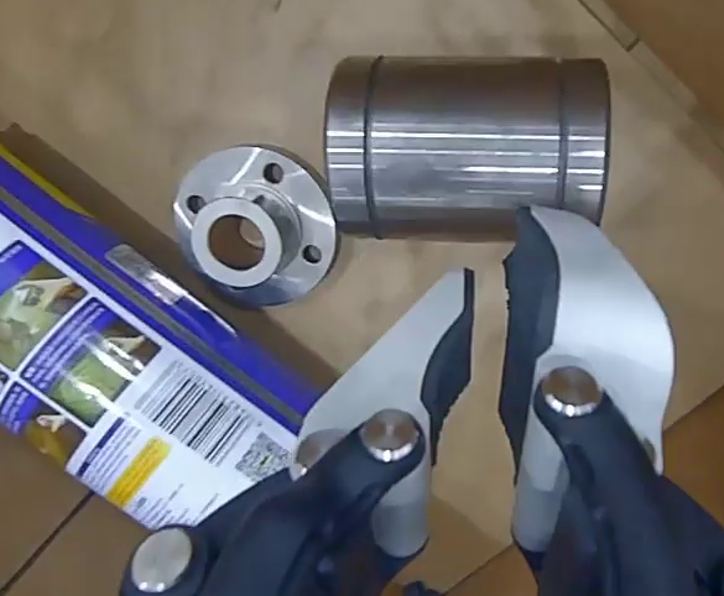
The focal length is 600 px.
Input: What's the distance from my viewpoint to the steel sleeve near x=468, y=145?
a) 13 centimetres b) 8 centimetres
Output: a)
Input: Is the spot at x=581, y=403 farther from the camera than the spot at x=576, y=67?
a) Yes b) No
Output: b)
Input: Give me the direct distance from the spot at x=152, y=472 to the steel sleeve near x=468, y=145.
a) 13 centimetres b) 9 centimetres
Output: a)
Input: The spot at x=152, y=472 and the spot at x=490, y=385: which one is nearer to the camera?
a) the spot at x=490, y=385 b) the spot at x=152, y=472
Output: b)
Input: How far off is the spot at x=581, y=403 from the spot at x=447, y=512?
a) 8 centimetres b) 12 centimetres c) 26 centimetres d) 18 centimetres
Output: d)
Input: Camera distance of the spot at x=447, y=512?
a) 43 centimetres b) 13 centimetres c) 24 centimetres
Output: c)
